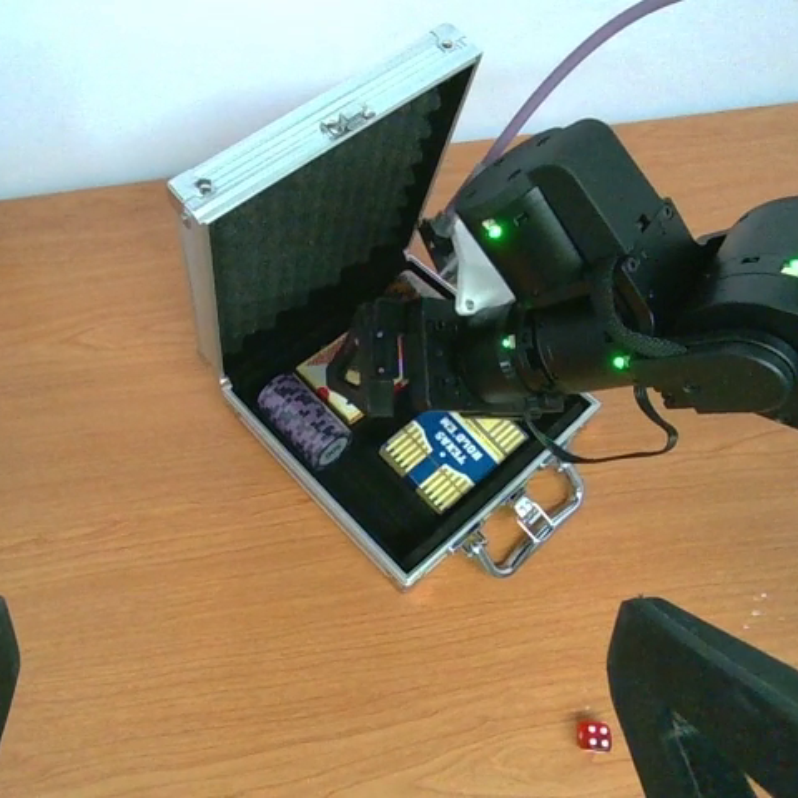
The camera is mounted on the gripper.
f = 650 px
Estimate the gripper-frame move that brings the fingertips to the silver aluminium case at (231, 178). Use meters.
You'd move 0.042 m to the left, 0.036 m up and 0.278 m forward.
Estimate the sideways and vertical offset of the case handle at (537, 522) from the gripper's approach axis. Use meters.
The in-plane displacement from the gripper axis to the case handle at (537, 522) amounts to 0.160 m to the right and 0.200 m down.
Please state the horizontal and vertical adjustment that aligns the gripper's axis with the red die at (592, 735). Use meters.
Aligning the claw with the red die at (592, 735) in gripper coordinates takes 0.171 m to the right and 0.278 m down.
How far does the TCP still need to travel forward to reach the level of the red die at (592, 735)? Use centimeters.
It's 20.0 cm.
